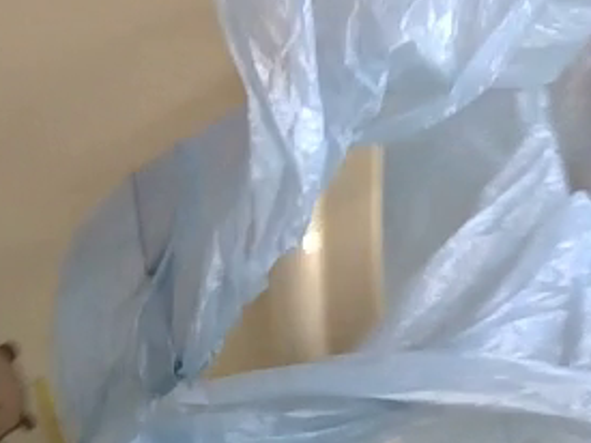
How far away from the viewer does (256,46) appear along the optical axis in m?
0.132

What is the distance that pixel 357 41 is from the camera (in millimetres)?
136

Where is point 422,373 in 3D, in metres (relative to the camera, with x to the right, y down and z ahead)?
(0.018, 0.021, 0.130)

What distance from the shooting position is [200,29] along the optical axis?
198 mm

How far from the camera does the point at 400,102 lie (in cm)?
14.5

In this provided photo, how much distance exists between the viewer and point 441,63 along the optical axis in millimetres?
144

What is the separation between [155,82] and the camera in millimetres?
198

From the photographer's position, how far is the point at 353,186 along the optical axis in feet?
0.551

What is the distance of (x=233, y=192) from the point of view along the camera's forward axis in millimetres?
126

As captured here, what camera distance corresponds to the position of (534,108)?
6.81 inches
